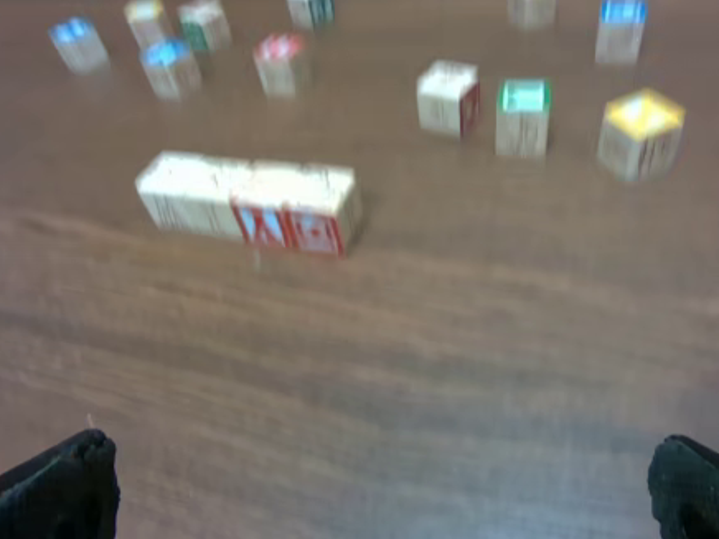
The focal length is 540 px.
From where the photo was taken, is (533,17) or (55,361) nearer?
(55,361)

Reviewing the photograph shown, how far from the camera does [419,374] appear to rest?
0.727ft

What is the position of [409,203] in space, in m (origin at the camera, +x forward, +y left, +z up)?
(0.299, -0.029, 0.037)

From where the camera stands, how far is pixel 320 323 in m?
0.25

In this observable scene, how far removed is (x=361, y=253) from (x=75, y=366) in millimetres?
146

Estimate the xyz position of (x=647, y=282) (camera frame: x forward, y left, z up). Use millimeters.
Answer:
(233, -130, -6)

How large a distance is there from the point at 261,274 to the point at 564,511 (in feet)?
0.58

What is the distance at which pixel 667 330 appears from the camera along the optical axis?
0.21 meters

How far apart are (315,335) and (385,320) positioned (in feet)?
0.11

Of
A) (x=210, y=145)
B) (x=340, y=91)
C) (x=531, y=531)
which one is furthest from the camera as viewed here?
(x=340, y=91)

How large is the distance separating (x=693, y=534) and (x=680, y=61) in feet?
1.25

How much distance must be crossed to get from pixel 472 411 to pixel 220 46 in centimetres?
43.1

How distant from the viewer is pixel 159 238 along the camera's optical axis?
0.32m

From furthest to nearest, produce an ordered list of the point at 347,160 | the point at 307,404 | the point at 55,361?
the point at 347,160
the point at 55,361
the point at 307,404

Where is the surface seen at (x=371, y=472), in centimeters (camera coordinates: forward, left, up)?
(19.7, -0.5, -7.4)

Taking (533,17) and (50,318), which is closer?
(50,318)

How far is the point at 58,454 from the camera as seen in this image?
0.08m

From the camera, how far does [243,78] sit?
447mm

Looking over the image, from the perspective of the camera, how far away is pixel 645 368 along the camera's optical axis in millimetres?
205

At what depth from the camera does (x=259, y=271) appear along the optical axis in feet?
0.93

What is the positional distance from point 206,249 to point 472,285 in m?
0.15

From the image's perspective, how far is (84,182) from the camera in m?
0.37

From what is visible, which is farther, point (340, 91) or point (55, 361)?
point (340, 91)
